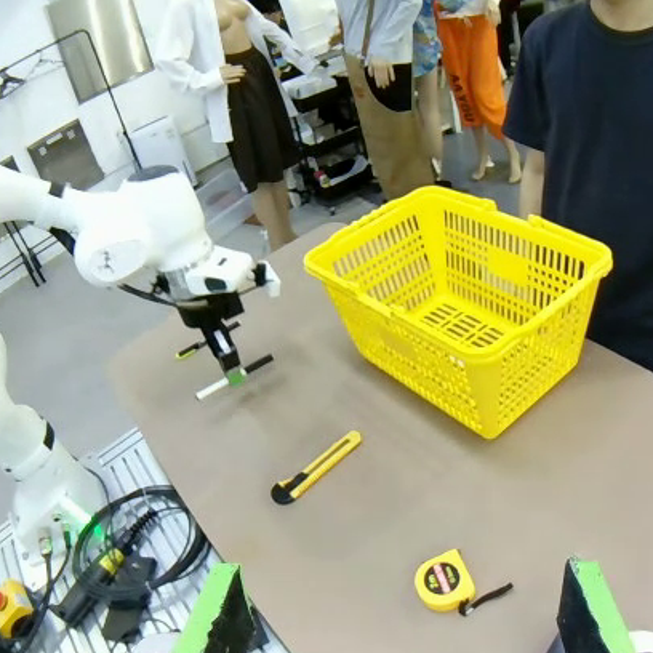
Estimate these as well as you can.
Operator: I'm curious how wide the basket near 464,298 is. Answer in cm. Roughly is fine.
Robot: Roughly 37 cm.
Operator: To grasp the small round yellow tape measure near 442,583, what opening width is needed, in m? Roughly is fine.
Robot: Roughly 0.06 m.
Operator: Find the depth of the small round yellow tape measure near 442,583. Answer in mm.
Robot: Roughly 600 mm.
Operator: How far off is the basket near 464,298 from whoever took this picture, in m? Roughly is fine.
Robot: Roughly 0.93 m.
